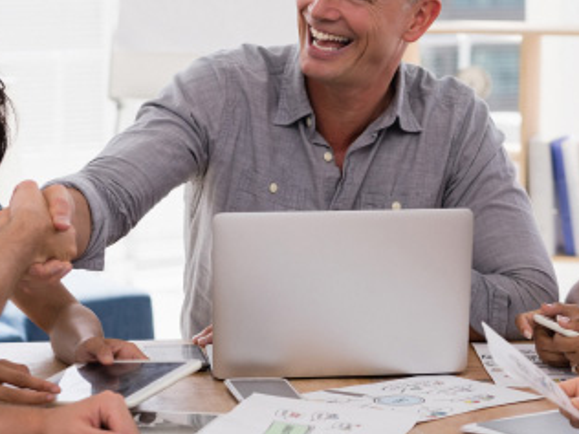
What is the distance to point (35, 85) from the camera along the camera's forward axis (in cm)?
466

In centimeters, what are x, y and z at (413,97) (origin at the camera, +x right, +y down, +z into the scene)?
(23, -22, 248)

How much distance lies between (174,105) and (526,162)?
182cm

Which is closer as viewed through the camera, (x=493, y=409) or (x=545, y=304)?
(x=493, y=409)

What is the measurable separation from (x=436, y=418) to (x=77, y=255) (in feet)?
2.14

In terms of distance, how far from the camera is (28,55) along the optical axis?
464 cm

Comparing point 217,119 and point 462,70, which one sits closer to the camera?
point 217,119

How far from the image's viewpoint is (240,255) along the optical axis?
1764 millimetres

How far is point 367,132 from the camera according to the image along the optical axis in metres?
2.39

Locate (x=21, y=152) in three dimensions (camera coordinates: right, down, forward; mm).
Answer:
(-940, -224, 4678)

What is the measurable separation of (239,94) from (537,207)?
5.72 ft

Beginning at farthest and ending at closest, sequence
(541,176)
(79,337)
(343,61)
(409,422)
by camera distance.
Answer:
(541,176) → (343,61) → (79,337) → (409,422)

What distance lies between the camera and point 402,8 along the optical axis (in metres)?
2.47

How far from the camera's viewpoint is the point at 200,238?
8.20 ft

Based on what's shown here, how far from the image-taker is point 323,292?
181 centimetres

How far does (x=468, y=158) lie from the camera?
7.92 feet

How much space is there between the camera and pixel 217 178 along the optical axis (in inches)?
95.0

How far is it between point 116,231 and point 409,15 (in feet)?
2.36

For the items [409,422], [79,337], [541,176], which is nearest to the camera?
[409,422]

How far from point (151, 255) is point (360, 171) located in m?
2.67

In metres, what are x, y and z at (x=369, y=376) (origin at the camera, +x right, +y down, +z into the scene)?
(0.11, 0.22, 1.86)

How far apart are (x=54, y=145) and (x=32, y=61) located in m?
0.30

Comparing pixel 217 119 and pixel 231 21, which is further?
pixel 231 21
